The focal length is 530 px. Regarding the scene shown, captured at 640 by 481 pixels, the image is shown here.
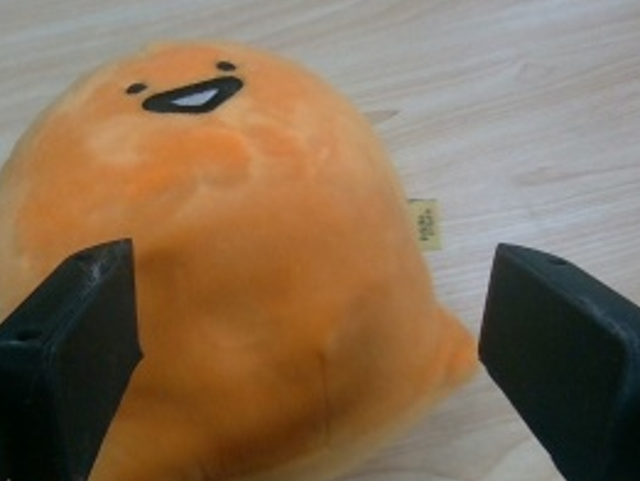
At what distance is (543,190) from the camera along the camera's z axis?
24.3cm

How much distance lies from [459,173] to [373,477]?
0.443 ft

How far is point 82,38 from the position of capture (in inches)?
11.09

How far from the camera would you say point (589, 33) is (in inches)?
11.45

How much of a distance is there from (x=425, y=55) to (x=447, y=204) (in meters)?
0.090

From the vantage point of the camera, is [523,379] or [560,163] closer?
[523,379]

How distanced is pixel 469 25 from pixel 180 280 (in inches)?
9.63

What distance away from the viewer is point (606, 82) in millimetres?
275

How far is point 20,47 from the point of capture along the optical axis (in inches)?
10.93

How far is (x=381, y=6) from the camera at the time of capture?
0.298 m

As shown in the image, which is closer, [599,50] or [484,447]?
[484,447]

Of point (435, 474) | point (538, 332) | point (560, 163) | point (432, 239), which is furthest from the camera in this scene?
point (560, 163)

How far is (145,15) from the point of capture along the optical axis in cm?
29.1

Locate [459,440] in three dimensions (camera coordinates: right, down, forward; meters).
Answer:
(0.049, 0.070, 0.190)

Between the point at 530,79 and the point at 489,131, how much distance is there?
40mm

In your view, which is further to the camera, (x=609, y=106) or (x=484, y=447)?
(x=609, y=106)

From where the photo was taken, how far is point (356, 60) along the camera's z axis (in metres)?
0.278

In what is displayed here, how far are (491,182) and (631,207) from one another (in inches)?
2.27

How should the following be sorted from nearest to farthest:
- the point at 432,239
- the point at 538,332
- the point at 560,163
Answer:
the point at 538,332 < the point at 432,239 < the point at 560,163

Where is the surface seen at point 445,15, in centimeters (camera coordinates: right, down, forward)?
(6.5, -11.9, 29.5)

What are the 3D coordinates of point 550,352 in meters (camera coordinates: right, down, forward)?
(0.036, 0.018, 0.087)

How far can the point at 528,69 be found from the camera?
0.277 meters
